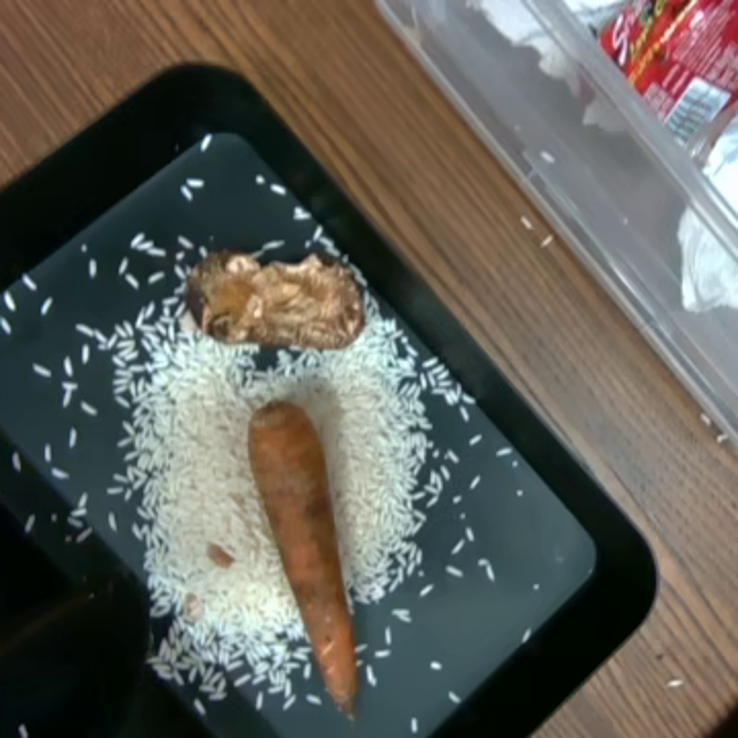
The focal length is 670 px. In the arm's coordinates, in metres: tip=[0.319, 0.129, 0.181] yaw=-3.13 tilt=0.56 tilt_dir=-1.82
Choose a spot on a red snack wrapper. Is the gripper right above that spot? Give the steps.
Red snack wrapper: at (685, 44)
Where the gripper would land: (392, 490)
Gap right in the picture ≈ 0.119 m
Gap up in the picture ≈ 0.189 m
Picture right, in the arm's axes = (cos(yaw), sin(yaw)) = (cos(-3.13), sin(-3.13)) = (-1.000, -0.012)
Picture up, in the arm's axes = (-sin(yaw), cos(yaw)) = (0.012, -1.000)
Move = gap right · picture right + gap up · picture up = 0.119 · (-1.000, -0.012) + 0.189 · (0.012, -1.000) = (-0.117, -0.190) m
New position = tip + move = (0.319, 0.129) + (-0.117, -0.190) = (0.202, -0.061) m
Length of the move = √((-0.117)² + (-0.190)²) = 0.223 m
Lined up (within 0.02 m)? 0.223 ≥ 0.02, so no
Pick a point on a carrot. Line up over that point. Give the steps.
Carrot: at (285, 447)
Where the gripper would land: (392, 490)
Gap right in the picture ≈ -0.040 m
Gap up in the picture ≈ 0.018 m
Picture right, in the arm's axes = (cos(yaw), sin(yaw)) = (cos(-3.13), sin(-3.13)) = (-1.000, -0.012)
Picture up, in the arm's axes = (-sin(yaw), cos(yaw)) = (0.012, -1.000)
Move = gap right · picture right + gap up · picture up = -0.040 · (-1.000, -0.012) + 0.018 · (0.012, -1.000) = (0.040, -0.018) m
New position = tip + move = (0.319, 0.129) + (0.040, -0.018) = (0.359, 0.111) m
Length of the move = √(0.040² + (-0.018)²) = 0.044 m
Lined up already (within 0.02 m)? 0.044 ≥ 0.02, so no
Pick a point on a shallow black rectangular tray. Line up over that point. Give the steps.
Shallow black rectangular tray: at (199, 101)
Where the gripper would land: (392, 490)
Gap right in the picture ≈ -0.078 m
Gap up in the picture ≈ 0.152 m
Picture right, in the arm's axes = (cos(yaw), sin(yaw)) = (cos(-3.13), sin(-3.13)) = (-1.000, -0.012)
Picture up, in the arm's axes = (-sin(yaw), cos(yaw)) = (0.012, -1.000)
Move = gap right · picture right + gap up · picture up = -0.078 · (-1.000, -0.012) + 0.152 · (0.012, -1.000) = (0.080, -0.151) m
New position = tip + move = (0.319, 0.129) + (0.080, -0.151) = (0.399, -0.022) m
Length of the move = √(0.080² + (-0.151)²) = 0.171 m
Lined up already (within 0.02 m)? 0.171 ≥ 0.02, so no
